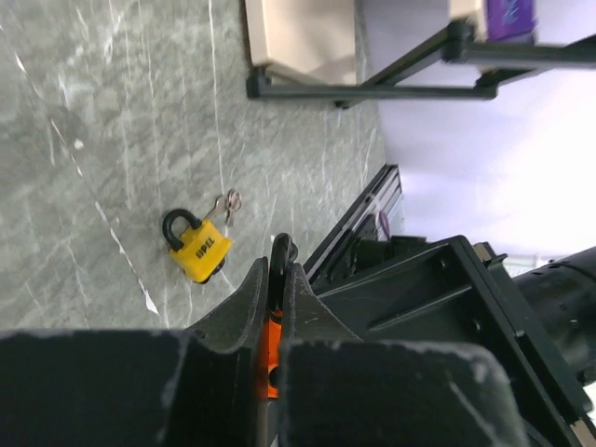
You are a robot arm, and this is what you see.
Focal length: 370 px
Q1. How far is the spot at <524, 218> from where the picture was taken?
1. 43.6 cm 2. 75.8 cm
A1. 2.

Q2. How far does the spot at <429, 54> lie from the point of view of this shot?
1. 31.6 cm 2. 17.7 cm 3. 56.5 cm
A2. 1.

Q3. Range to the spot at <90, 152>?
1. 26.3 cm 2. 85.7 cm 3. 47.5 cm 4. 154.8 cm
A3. 1.

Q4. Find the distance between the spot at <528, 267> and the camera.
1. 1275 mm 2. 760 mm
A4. 2.

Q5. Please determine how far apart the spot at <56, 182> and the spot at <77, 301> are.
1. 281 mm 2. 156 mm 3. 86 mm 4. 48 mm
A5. 3.

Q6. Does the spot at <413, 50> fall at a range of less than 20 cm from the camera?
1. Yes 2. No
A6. 2.

